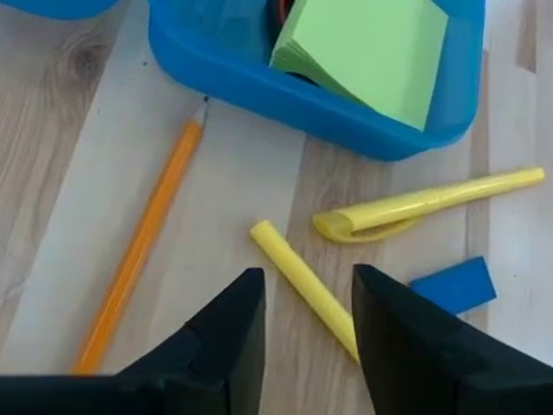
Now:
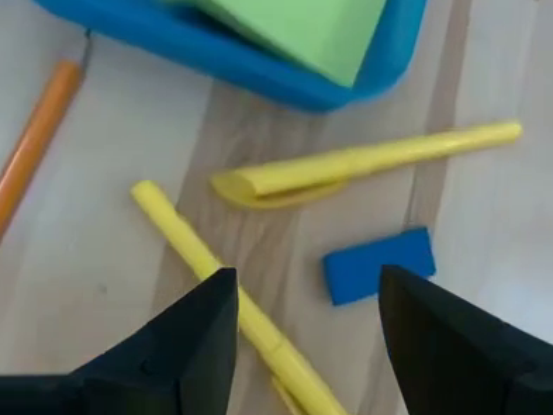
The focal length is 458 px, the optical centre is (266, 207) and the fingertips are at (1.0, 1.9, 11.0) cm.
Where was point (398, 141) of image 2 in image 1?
[453, 184]
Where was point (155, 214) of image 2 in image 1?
[270, 248]
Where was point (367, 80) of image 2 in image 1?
[433, 132]
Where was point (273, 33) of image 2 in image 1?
[363, 95]
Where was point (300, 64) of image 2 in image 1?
[382, 120]
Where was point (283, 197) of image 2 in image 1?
[371, 233]
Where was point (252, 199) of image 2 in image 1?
[348, 234]
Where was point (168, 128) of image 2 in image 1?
[271, 178]
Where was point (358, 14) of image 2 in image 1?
[418, 82]
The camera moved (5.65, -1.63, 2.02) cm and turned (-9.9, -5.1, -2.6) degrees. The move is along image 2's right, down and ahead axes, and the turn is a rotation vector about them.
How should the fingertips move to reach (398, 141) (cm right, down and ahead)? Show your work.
Match in image 1: (453, 184)
Lens distortion: small
Corrected for the turn = (453, 184) rotated by (9.9, 5.1, 2.6) degrees = (510, 111)
Shift in x = 510 - 398 = 112 px
Pixels from centre = 510 - 266 = 244 px
Depth = (focal length × move right - pixels from centre × move ahead) / shift = (458 × 5.65 - 244 × 2.02) / 112 = (2587.7 - 492.88) / 112 = 2094.82 / 112 = 18.7 cm
Right of the camera = (x - centre x) × depth / focal length = (398 - 266) × 18.7 / 458 = 5.4 cm
Down from the camera = (y - centre y) × depth / focal length = (141 - 207) × 18.7 / 458 = -2.7 cm
From the fingertips = (right, down, depth) - fingertips = (5.4, -2.7, 18.7) - (1.0, 1.9, 11.0) = (4.4, -4.6, 7.7) cm
Between the fingers? no
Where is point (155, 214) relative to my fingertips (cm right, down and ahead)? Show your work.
Match in image 1: (270, 248)
Lens distortion: small
Corrected for the turn = (270, 248) rotated by (9.9, 5.1, 2.6) degrees = (311, 170)
Shift in x = 311 - 155 = 156 px
Pixels from centre = 311 - 266 = 45 px
Depth = (focal length × move right - pixels from centre × move ahead) / shift = (458 × 5.65 - 45 × 2.02) / 156 = (2587.7 - 90.9) / 156 = 2496.8 / 156 = 16.0 cm
Right of the camera = (x - centre x) × depth / focal length = (155 - 266) × 16.0 / 458 = -3.9 cm
Down from the camera = (y - centre y) × depth / focal length = (214 - 207) × 16.0 / 458 = 0.2 cm
From the fingertips = (right, down, depth) - fingertips = (-3.9, 0.2, 16.0) - (1.0, 1.9, 11.0) = (-4.9, -1.7, 5.0) cm
Between the fingers? no
